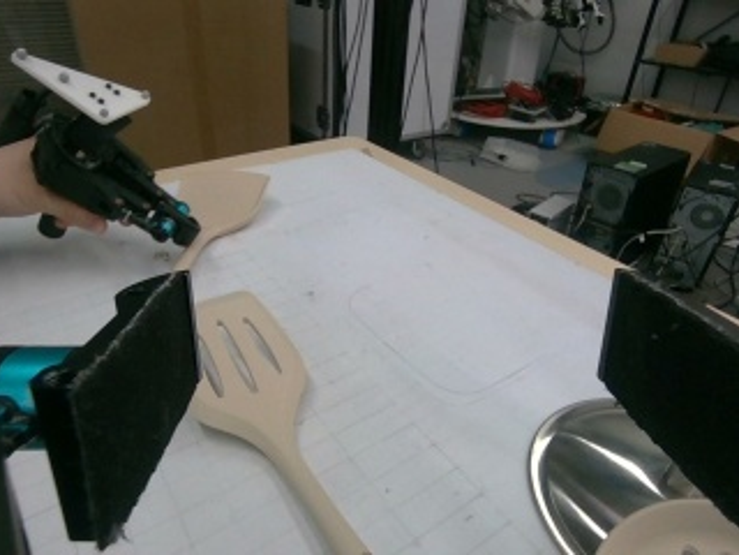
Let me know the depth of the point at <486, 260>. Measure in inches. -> It's roughly 19.5 inches from the lens.
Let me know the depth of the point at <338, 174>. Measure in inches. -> It's roughly 26.2 inches from the lens.
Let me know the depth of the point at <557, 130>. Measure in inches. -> It's roughly 110.7 inches from the lens.
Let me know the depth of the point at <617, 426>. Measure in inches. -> It's roughly 12.5 inches from the lens.
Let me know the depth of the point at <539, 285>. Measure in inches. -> It's roughly 18.1 inches from the lens.
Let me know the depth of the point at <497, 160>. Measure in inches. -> It's roughly 103.0 inches from the lens.
